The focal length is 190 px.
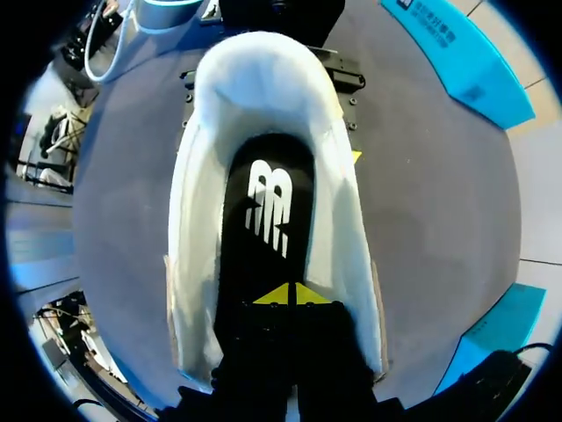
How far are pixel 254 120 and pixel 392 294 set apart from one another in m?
0.19

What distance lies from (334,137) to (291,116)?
0.074 ft

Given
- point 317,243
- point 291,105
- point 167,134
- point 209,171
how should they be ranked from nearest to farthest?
point 291,105
point 209,171
point 317,243
point 167,134

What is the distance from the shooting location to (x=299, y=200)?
0.11 metres

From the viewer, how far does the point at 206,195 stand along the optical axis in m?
0.09

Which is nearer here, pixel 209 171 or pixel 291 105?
pixel 291 105

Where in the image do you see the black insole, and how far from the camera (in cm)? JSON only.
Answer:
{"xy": [268, 212], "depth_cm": 11.3}

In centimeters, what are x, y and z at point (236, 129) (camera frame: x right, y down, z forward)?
(-2.8, -4.3, 8.2)

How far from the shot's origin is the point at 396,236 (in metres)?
0.16

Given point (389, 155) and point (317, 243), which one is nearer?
point (317, 243)

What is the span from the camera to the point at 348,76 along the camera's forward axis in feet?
0.32

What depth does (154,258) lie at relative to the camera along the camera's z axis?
14.4 centimetres

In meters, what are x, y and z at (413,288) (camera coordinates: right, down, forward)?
(0.130, 0.079, 0.159)

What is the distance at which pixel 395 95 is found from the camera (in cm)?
16.3

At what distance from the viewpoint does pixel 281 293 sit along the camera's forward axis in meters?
0.10

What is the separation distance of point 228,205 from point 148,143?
0.14 meters

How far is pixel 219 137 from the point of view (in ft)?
0.25
